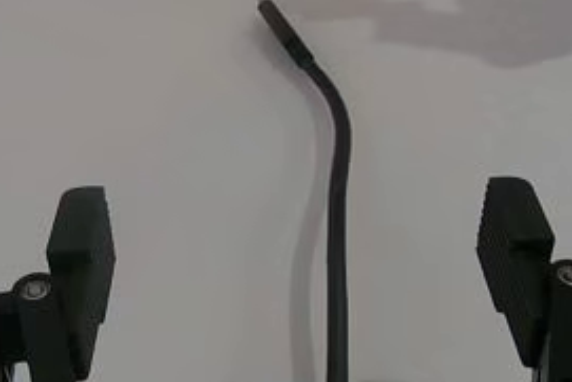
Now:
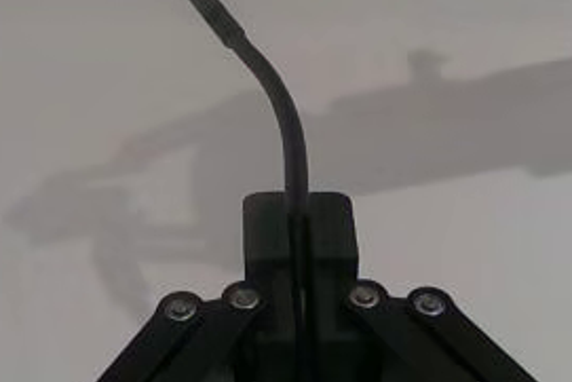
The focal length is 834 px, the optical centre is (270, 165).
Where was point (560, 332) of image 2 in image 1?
out of view
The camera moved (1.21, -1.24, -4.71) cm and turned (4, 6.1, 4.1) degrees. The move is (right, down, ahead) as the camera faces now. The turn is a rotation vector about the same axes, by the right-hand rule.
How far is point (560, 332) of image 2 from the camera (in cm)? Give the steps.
Match in image 1: out of view, so can't triangulate
Depth ≈ 25.3 cm
